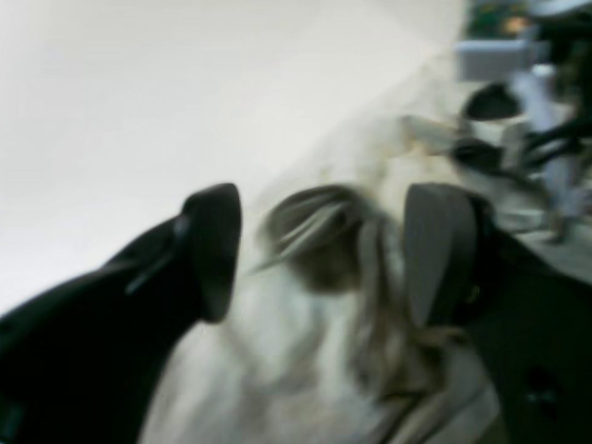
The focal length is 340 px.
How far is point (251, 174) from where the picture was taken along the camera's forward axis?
25.6cm

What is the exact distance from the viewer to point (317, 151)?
0.261 metres

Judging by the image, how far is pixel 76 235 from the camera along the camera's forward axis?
238 mm

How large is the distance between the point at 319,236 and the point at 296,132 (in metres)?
0.106

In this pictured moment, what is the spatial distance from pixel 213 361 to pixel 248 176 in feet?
0.421

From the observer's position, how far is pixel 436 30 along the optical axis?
309 mm

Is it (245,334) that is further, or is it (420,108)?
(420,108)

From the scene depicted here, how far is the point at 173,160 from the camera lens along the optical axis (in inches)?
10.25

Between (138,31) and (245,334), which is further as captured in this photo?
(138,31)

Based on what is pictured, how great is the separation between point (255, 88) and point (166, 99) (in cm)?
7.1

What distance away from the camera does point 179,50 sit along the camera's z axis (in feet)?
0.973

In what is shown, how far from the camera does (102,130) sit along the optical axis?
0.268m

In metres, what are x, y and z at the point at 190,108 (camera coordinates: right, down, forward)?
(-0.083, -0.090, 0.276)

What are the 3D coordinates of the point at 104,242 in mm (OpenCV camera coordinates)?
(-128, 14, 237)

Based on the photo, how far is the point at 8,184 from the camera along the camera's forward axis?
25.1cm

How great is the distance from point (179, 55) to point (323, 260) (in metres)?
0.221

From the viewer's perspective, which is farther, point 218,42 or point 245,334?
point 218,42

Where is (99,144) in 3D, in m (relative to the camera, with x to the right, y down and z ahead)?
(-0.145, -0.057, 0.264)

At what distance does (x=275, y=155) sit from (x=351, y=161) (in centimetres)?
5.9

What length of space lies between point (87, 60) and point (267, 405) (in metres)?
0.300

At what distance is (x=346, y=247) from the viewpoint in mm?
200
